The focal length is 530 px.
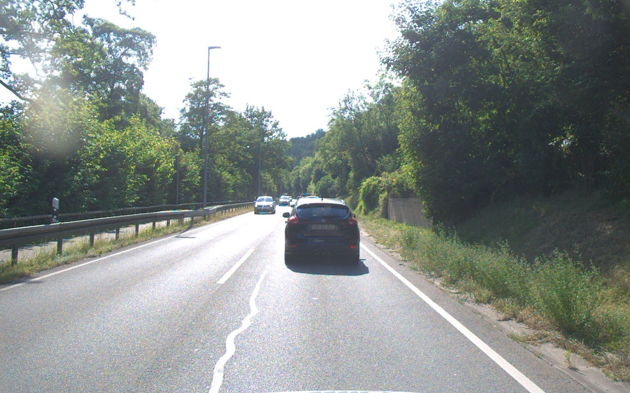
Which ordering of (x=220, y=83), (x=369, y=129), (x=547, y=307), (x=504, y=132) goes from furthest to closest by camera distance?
1. (x=220, y=83)
2. (x=369, y=129)
3. (x=504, y=132)
4. (x=547, y=307)

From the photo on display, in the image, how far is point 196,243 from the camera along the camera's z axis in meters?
17.2

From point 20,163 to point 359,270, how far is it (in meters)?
14.1

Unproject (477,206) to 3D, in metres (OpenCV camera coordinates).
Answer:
(5.44, 0.33, 17.84)

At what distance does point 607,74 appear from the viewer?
31.9 feet

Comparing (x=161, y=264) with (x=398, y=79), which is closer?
(x=161, y=264)

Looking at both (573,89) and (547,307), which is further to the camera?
(573,89)

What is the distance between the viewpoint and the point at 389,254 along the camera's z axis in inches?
570

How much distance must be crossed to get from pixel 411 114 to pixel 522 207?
18.5 ft

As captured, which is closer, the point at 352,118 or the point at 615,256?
the point at 615,256

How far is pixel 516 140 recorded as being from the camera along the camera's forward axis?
50.7 feet

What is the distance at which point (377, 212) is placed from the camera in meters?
35.0

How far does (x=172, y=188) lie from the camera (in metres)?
37.1

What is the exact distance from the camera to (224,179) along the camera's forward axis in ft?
188

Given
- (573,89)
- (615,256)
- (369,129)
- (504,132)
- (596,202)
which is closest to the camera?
(615,256)

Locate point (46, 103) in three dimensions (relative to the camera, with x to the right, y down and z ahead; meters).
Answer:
(-14.62, -4.83, 29.22)

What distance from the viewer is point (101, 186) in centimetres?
2410

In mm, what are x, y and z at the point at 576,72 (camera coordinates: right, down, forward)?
(4903, -2222, 9958)

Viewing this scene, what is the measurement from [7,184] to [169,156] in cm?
2155

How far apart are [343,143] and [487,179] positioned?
131 ft

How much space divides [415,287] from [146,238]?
1140cm

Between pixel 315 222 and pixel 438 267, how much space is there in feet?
9.17

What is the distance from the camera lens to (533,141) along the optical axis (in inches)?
589
